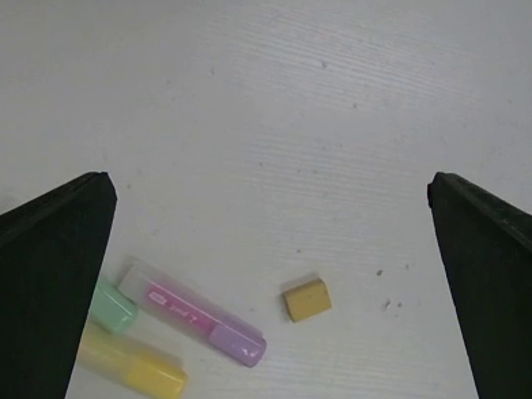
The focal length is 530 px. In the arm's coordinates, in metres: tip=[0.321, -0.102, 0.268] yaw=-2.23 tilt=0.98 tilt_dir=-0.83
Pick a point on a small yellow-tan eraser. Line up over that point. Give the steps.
Small yellow-tan eraser: at (308, 301)
Where the gripper would land: (200, 171)
Error right in the image ≈ 0.081 m
Error up in the image ≈ -0.099 m
Image right, in the arm's axes = (cos(yaw), sin(yaw)) = (cos(-2.23), sin(-2.23)) = (-0.612, -0.790)
Image up, in the arm's axes = (-sin(yaw), cos(yaw)) = (0.790, -0.612)
Move = error right · image right + error up · image up = 0.081 · (-0.612, -0.790) + (-0.099) · (0.790, -0.612) = (-0.128, -0.003) m
Target = tip + move = (0.321, -0.102) + (-0.128, -0.003) = (0.193, -0.105) m
Distance to move = √((-0.128)² + (-0.003)²) = 0.128 m
Lined up before moving (within 0.02 m)? 0.128 ≥ 0.02, so no
